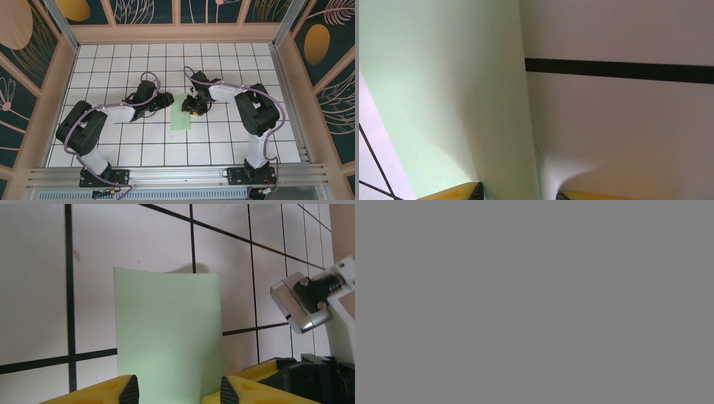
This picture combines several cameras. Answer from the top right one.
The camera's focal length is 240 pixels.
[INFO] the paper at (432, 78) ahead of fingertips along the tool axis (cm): 0.5
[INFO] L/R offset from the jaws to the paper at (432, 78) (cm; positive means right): -3.1
